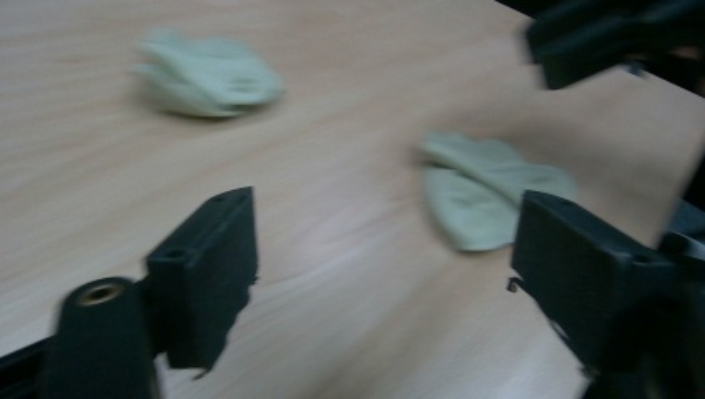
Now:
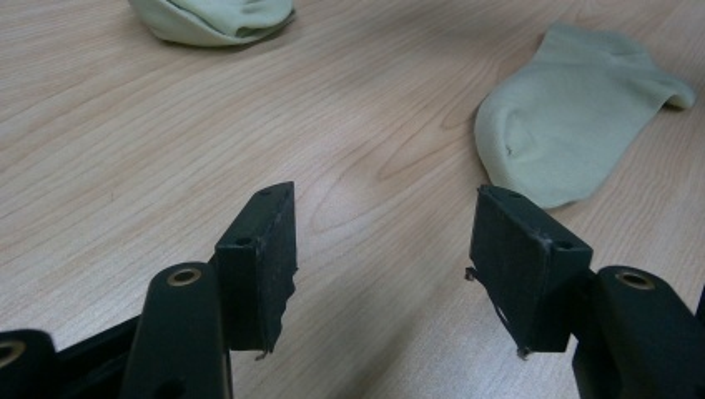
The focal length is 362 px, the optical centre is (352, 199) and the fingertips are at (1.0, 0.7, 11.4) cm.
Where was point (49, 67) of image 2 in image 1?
[56, 128]
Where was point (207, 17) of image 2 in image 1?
[200, 93]
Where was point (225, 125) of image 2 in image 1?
[205, 184]
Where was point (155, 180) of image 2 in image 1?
[135, 229]
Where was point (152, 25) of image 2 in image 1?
[152, 95]
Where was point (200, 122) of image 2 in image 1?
[183, 181]
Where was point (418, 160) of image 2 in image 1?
[376, 221]
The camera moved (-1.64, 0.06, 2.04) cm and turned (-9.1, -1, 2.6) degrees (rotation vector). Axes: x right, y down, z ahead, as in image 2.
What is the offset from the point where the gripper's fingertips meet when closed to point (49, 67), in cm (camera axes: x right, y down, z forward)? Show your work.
In image 1: (56, 128)
Lens distortion: small, but there's too little parallax to triangulate reliably
Estimated depth ≈ 17.2 cm
Right of the camera ≈ -14.6 cm
Down from the camera ≈ -6.4 cm
From the fingertips = (right, down, depth) − fingertips = (-14.6, -6.4, 17.2) − (1.0, 0.7, 11.4) = (-15.6, -7.1, 5.8) cm
If I closed now, would that point be between the fingertips? no
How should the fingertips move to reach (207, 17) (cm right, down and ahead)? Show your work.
In image 1: (200, 93)
Lens distortion: small
Corrected for the turn = (200, 93) rotated by (9.1, 1, -2.6) degrees = (192, 36)
Shift in y = 36 − 17 = 19 px
Pixels from centre = 36 − 199 = -163 px
Depth = (focal length × move down − pixels from centre × move ahead) / shift = (362 × 0.06 − (-163) × 2.04) / 19 = (21.72 − (-332.52)) / 19 = 354.24 / 19 = 18.6 cm
Right of the camera = (x − centre x) × depth / focal length = (207 − 352) × 18.6 / 362 = -7.5 cm
Down from the camera = (y − centre y) × depth / focal length = (17 − 199) × 18.6 / 362 = -9.4 cm
From the fingertips = (right, down, depth) − fingertips = (-7.5, -9.4, 18.6) − (1.0, 0.7, 11.4) = (-8.5, -10.1, 7.2) cm
If I closed now, would that point be between the fingertips? no
